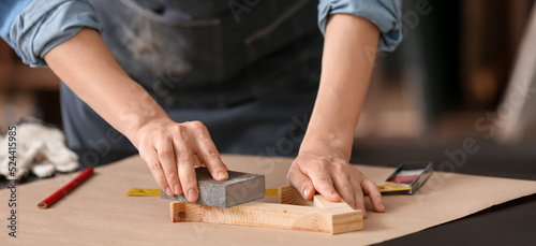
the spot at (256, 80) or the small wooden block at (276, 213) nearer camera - The small wooden block at (276, 213).
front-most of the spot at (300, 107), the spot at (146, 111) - The spot at (146, 111).
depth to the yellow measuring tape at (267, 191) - 113.6 cm.
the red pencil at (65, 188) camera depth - 118.0 cm.
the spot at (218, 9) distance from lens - 140.4 cm.
